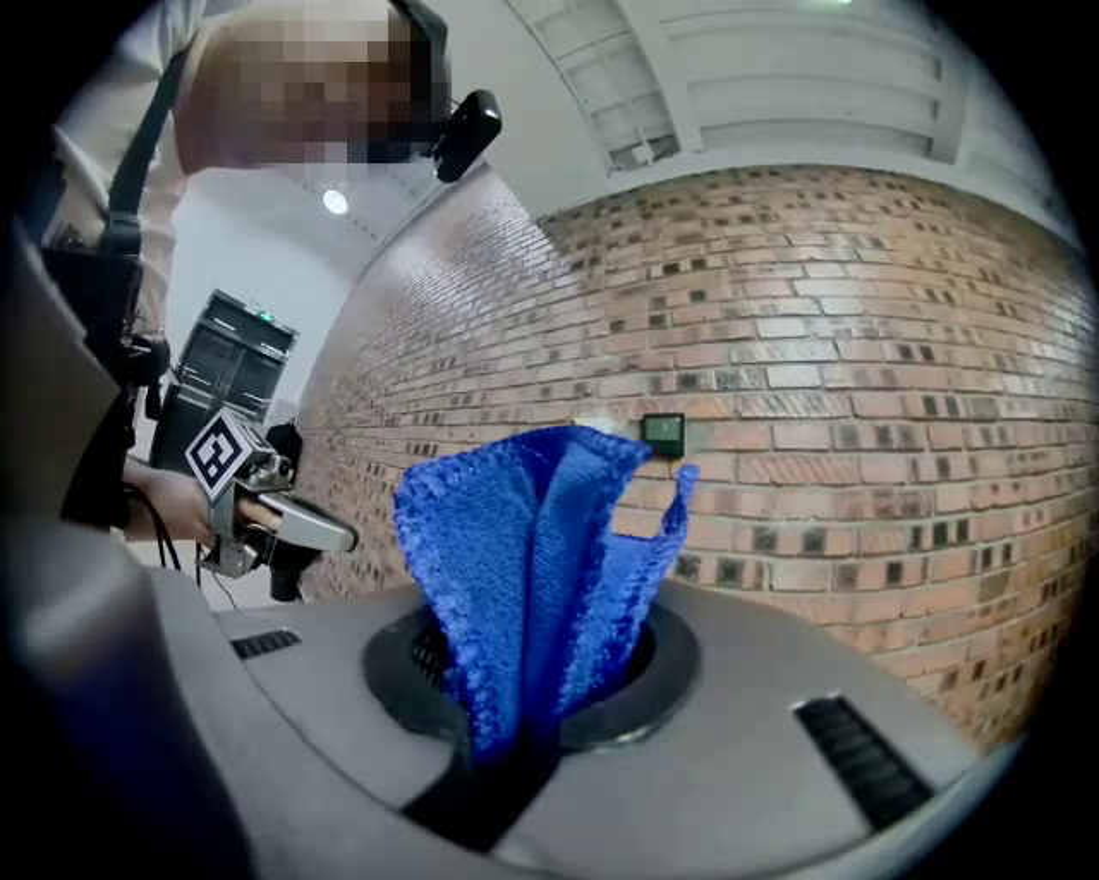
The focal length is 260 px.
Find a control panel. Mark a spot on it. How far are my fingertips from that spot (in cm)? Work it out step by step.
Where the fingertips would meet: pixel (536, 559), depth: about 10.7 cm
Control panel: pixel (663, 432), depth: about 53.2 cm
Ahead = object depth - fingertip depth = 53.2 - 10.7 = 42.5 cm
Right of the fingertips: about 24.6 cm
Down from the fingertips: about -6.3 cm
Total distance = sqrt(ahead^2 + right^2 + down^2) = sqrt(42.5^2 + 24.6^2 + (-6.3)^2) = 49.5 cm
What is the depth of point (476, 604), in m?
0.067
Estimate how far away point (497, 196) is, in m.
1.631
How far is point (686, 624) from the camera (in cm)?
6.0
